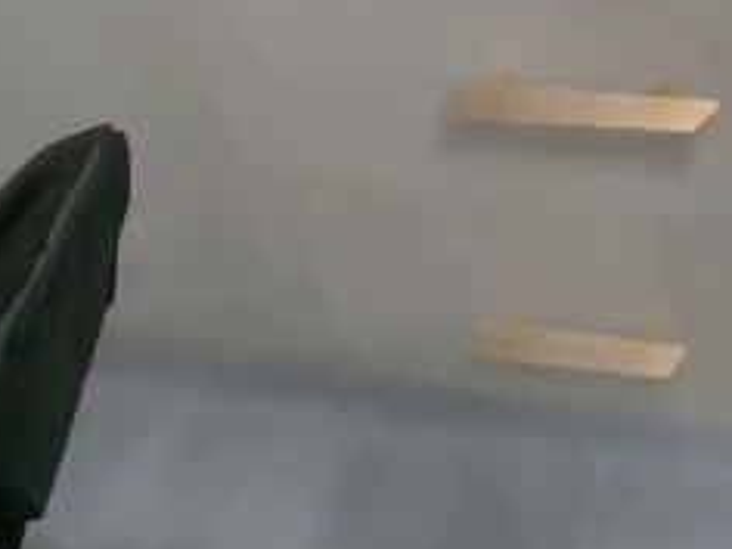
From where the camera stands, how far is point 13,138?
77.8 cm

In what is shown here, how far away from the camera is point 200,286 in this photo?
0.87 meters

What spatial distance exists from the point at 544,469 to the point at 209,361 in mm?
326

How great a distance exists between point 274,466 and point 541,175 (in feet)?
1.21

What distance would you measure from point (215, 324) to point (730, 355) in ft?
1.46

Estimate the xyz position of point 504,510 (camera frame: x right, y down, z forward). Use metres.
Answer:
(0.111, 0.186, 0.819)

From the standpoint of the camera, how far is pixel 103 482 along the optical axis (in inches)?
35.59

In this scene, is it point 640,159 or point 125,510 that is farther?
point 125,510

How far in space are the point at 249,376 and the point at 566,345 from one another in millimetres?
304

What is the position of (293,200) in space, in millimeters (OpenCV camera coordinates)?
(-52, -55, 747)

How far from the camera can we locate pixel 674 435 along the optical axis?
844 millimetres

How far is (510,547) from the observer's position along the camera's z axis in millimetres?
800

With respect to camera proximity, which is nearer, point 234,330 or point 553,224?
point 553,224

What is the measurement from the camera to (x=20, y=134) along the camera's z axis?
77.2 cm

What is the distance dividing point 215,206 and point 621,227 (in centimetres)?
30.3

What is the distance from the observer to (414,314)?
82.8cm

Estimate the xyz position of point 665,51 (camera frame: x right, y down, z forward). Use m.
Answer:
(0.170, -0.127, 0.557)

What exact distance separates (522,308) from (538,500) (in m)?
0.16

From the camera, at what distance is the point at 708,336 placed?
2.465 feet

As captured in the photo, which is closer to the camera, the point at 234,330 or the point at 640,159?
the point at 640,159

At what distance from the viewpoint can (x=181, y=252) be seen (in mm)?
841
